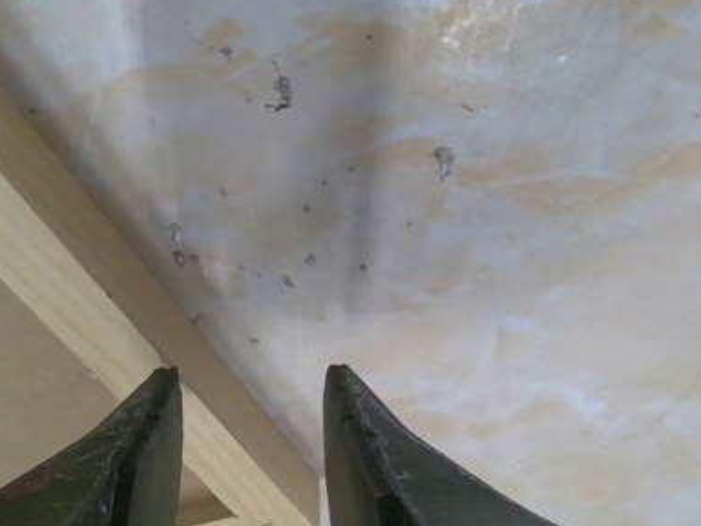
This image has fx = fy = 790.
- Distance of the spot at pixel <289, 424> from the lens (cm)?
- 18.6 cm
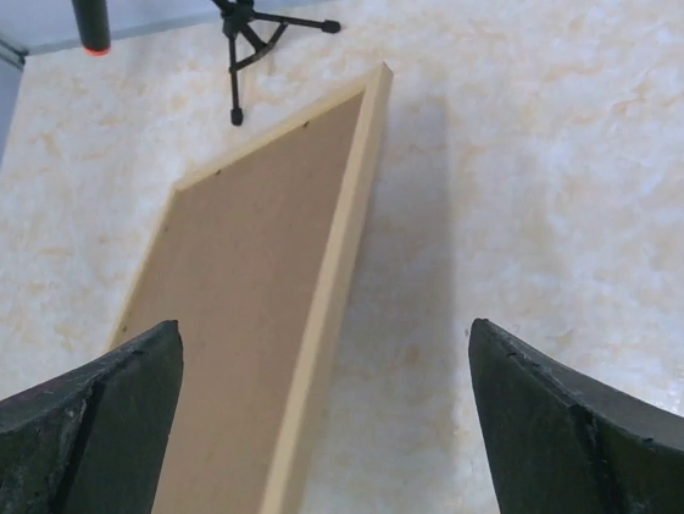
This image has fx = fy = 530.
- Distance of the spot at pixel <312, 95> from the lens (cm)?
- 63.3 cm
